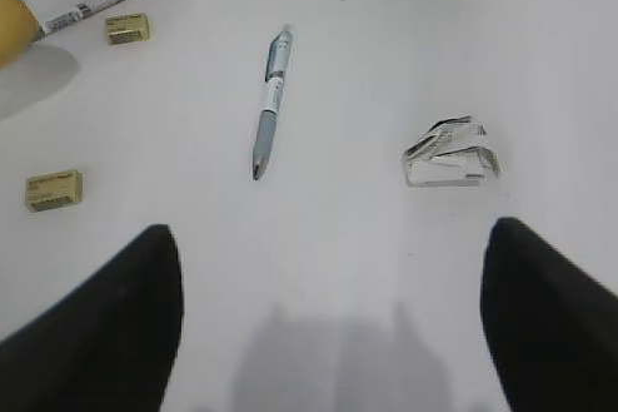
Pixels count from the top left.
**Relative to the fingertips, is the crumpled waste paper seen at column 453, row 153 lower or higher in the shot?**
higher

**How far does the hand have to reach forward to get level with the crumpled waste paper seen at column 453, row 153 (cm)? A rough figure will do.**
26 cm

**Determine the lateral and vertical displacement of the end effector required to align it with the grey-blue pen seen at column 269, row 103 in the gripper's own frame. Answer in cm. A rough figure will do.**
4 cm left, 8 cm down

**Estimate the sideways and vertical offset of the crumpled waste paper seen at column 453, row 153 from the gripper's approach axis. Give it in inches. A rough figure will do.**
3 in right, 4 in down

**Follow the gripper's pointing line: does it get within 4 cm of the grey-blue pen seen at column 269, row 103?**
no

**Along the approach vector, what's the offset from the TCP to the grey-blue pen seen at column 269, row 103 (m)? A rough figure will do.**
0.30 m

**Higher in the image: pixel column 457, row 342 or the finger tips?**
the finger tips

